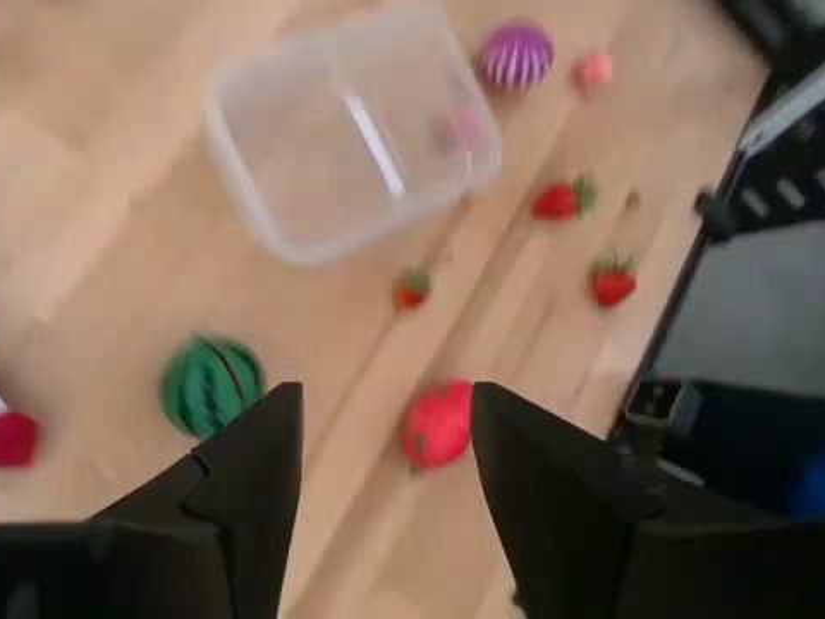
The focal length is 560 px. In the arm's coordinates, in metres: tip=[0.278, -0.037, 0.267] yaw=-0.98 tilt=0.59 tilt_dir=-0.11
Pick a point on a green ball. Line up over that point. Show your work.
Green ball: pixel (210, 386)
Going straight down, the gripper lands at: (203, 383)
Gap right in the picture ~ 0.004 m
Gap up in the picture ~ -0.001 m
Picture right, in the arm's axes = (cos(yaw), sin(yaw)) = (cos(-0.98), sin(-0.98)) = (0.557, -0.830)
Picture up, in the arm's axes = (-sin(yaw), cos(yaw)) = (0.830, 0.557)
Move = gap right * picture right + gap up * picture up = 0.004 * (0.557, -0.830) + (-0.001) * (0.830, 0.557) = (0.001, -0.004) m
Goal = tip + move = (0.278, -0.037) + (0.001, -0.004) = (0.279, -0.041) m
Length of the move = sqrt(0.001**2 + (-0.004)**2) = 0.004 m
Lined up before the move (within 0.02 m)? 0.004 < 0.02, so yes
